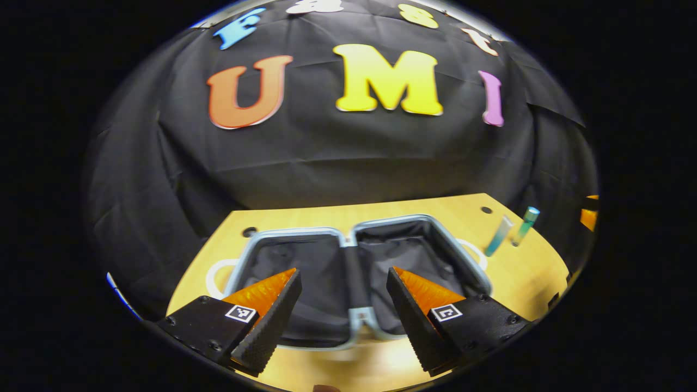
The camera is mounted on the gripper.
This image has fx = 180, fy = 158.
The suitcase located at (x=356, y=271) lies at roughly 24 centimeters from the camera.
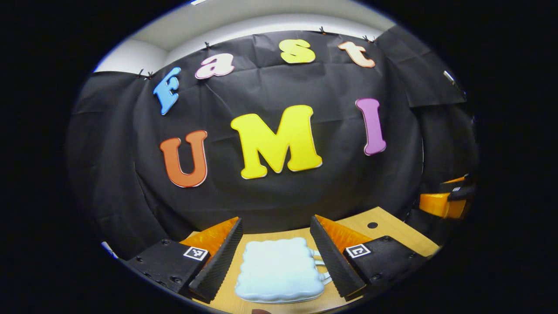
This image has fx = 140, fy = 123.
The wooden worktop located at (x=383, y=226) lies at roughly 40 centimeters from the camera.
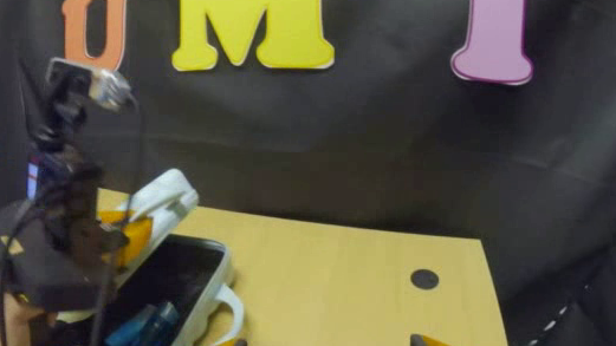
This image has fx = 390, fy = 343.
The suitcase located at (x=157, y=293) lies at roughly 60 centimeters from the camera.
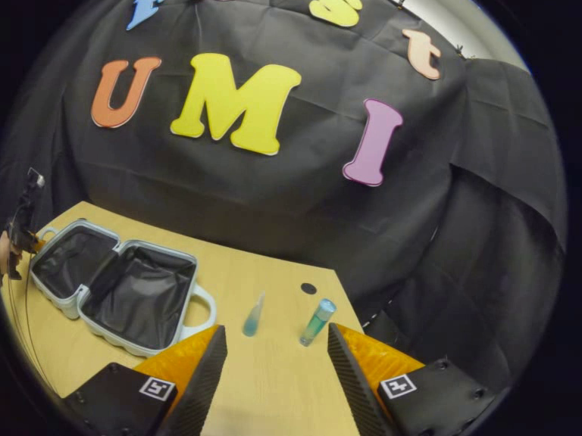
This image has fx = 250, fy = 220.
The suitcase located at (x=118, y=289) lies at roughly 45 centimeters from the camera.
